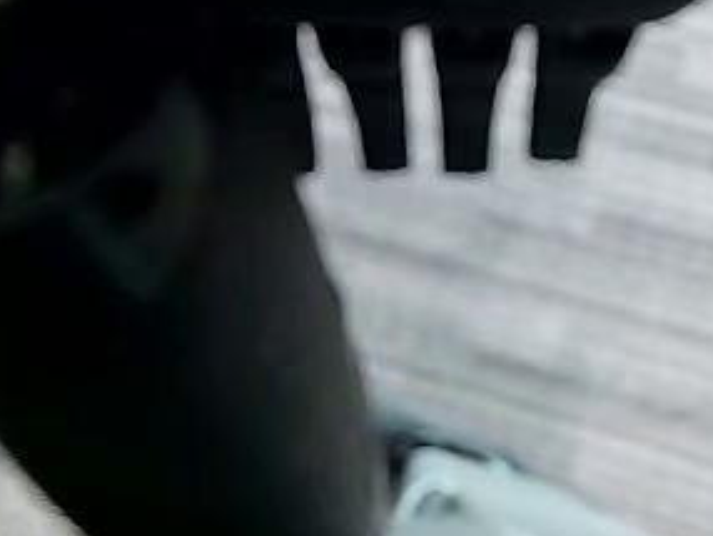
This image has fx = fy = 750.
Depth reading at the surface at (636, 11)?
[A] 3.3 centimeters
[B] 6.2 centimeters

B

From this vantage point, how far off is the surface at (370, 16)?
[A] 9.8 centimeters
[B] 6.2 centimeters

B

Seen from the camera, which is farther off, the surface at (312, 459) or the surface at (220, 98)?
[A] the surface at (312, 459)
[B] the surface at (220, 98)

A

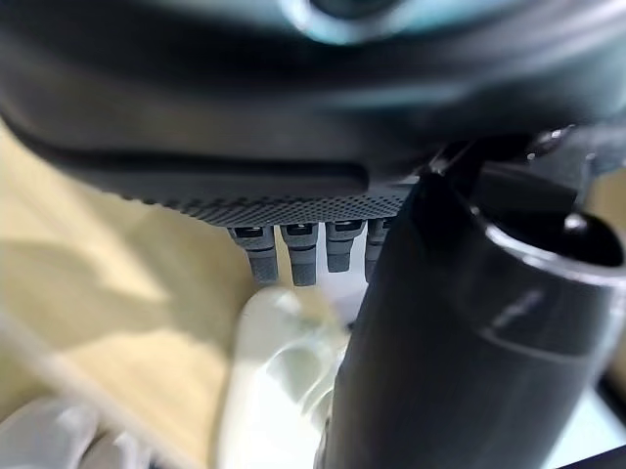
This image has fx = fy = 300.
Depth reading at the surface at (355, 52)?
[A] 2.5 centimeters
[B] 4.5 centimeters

B

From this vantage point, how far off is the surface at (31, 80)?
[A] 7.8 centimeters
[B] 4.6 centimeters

B

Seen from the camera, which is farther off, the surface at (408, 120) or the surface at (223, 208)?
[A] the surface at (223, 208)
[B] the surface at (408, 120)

A

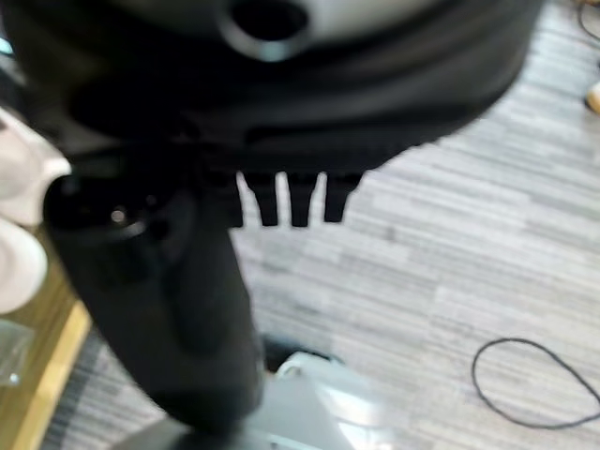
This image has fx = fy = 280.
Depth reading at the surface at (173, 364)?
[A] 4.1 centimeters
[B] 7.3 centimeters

B

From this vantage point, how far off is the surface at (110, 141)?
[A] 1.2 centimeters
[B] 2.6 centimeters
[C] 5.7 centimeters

C

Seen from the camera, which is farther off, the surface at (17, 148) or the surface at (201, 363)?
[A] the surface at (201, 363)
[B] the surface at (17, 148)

B

